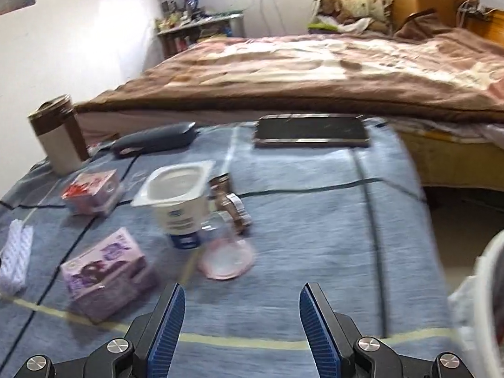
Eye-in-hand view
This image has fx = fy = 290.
Give a pixel on an empty white yogurt cup, and its distance along the optical axis in centimetres. If it isn't there, say can't see it. (x=178, y=204), 22.4 cm
Is there a red carton in this image? (yes/no) Yes.
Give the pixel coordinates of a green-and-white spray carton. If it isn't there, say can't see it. can't see it
